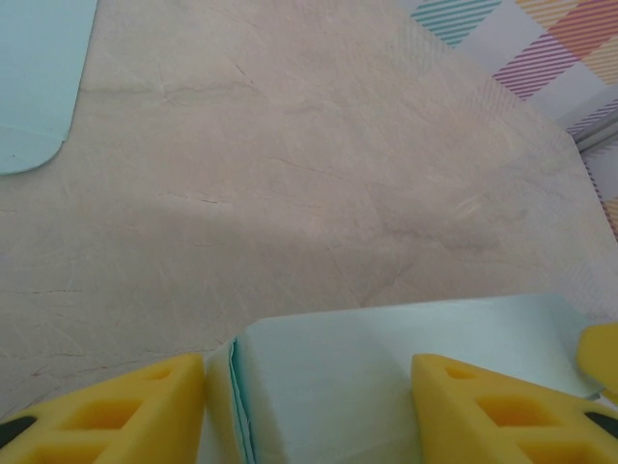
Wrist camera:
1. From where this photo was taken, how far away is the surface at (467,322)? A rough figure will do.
Roughly 121 mm.
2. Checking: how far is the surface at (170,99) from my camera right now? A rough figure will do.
Roughly 226 mm.
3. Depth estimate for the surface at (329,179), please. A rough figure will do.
Roughly 272 mm.
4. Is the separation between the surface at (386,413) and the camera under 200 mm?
Yes.
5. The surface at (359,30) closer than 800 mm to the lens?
Yes.
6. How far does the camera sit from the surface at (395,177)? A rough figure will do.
Roughly 316 mm.
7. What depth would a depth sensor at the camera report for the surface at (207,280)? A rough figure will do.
Roughly 191 mm.
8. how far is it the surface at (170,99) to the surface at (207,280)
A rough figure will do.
Roughly 114 mm.
